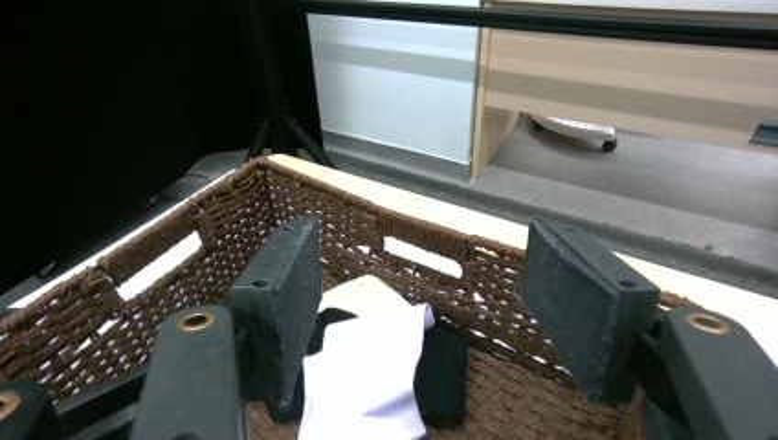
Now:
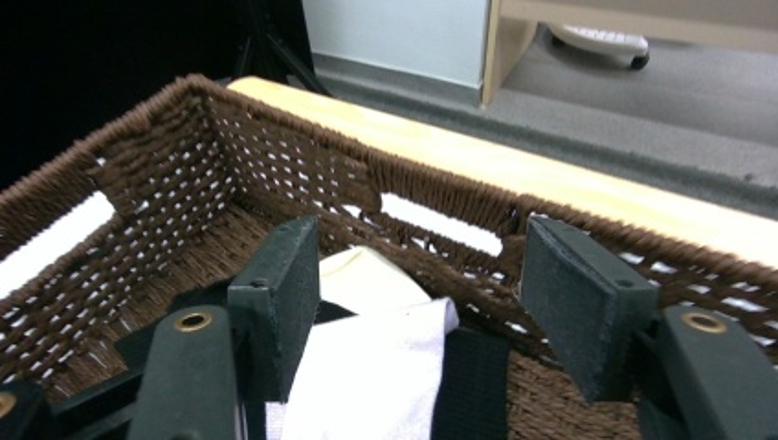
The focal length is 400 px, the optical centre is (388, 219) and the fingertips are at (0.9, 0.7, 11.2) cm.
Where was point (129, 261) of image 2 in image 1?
[203, 282]
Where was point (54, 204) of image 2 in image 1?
[172, 236]
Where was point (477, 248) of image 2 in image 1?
[446, 272]
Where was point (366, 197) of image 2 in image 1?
[374, 239]
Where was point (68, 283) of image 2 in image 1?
[168, 292]
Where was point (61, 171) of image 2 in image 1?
[180, 215]
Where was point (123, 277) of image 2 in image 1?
[197, 294]
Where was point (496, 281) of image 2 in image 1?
[459, 295]
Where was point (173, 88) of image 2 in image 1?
[247, 165]
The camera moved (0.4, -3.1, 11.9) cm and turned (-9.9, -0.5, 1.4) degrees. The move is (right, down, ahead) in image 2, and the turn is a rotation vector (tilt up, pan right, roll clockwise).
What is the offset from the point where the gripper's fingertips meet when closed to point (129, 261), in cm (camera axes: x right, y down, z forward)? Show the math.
Same point in image 1: (203, 282)
Lens distortion: small
Without the rotation = (203, 282) rotated by (9.9, 0.5, -1.4) degrees = (210, 217)
Parallax in x = 210 - 129 = 81 px
Pixels from centre = 210 - 388 = -178 px
Depth = (focal length × move right - pixels from centre × move ahead) / parallax = (400 × 0.4 - (-178) × 11.9) / 81 = (160 - (-2118.2)) / 81 = 2278.2 / 81 = 28.1 cm
Right of the camera = (x - centre x) × depth / focal length = (129 - 388) × 28.1 / 400 = -18.2 cm
Down from the camera = (y - centre y) × depth / focal length = (261 - 219) × 28.1 / 400 = 3.0 cm
From the fingertips = (right, down, depth) - fingertips = (-18.2, 3.0, 28.1) - (0.9, 0.7, 11.2) = (-19.1, 2.3, 16.9) cm
Is that point where the fingertips would close? no
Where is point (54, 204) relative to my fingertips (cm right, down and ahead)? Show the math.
Same point in image 1: (172, 236)
Lens distortion: small
Without the rotation = (172, 236) rotated by (9.9, 0.5, -1.4) degrees = (175, 172)
Parallax in x = 175 - 54 = 121 px
Pixels from centre = 175 - 388 = -213 px
Depth = (focal length × move right - pixels from centre × move ahead) / parallax = (400 × 0.4 - (-213) × 11.9) / 121 = (160 - (-2534.7)) / 121 = 2694.7 / 121 = 22.3 cm
Right of the camera ≈ -18.8 cm
Down from the camera ≈ -0.9 cm
From the fingertips = (right, down, depth) - fingertips = (-18.8, -0.9, 22.3) - (0.9, 0.7, 11.2) = (-19.7, -1.6, 11.1) cm
Is that point where the fingertips would close? no
